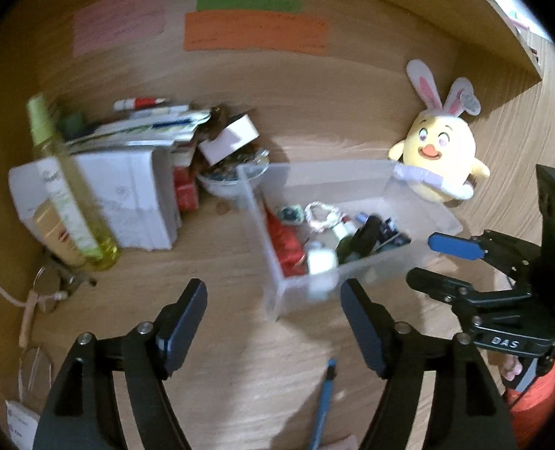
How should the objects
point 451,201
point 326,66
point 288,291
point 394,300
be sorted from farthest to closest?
1. point 451,201
2. point 326,66
3. point 394,300
4. point 288,291

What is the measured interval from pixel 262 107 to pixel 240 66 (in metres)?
0.08

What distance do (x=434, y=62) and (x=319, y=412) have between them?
585 mm

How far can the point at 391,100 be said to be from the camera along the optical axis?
0.35 metres

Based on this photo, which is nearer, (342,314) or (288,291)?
(288,291)

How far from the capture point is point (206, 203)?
0.33 m

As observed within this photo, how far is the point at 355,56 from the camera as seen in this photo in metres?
0.28

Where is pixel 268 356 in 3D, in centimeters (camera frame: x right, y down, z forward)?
(-0.8, 12.2, 18.6)

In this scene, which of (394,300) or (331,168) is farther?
(331,168)

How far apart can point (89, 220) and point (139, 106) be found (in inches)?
6.76

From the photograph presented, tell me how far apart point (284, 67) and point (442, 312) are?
0.41 m

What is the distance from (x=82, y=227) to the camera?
0.18m

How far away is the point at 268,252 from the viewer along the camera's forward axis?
0.18 m

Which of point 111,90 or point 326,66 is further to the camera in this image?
point 326,66

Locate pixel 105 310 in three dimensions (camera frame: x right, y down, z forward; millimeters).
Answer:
(-193, 96, 188)

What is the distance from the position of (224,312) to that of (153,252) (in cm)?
12.3

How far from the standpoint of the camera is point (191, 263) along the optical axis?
25.2 centimetres

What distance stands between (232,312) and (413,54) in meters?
0.51

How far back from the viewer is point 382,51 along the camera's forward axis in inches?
10.87

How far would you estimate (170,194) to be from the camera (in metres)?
0.24

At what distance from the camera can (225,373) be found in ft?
0.56

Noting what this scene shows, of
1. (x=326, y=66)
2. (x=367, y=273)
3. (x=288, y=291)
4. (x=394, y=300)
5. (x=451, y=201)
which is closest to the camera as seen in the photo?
(x=288, y=291)

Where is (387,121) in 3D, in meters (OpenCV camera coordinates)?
(0.222, -0.206, 0.384)
